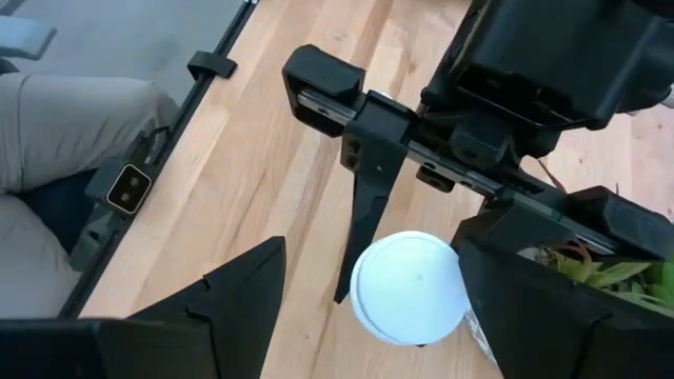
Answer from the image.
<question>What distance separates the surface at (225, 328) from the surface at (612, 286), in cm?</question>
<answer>20.9</answer>
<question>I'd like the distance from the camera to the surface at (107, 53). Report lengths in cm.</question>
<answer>150.9</answer>
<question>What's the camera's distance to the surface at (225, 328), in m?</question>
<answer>0.064</answer>
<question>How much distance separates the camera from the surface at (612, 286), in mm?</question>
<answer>184</answer>
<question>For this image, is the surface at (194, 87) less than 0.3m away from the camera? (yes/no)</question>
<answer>no</answer>
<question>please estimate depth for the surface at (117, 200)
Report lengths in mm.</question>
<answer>331</answer>
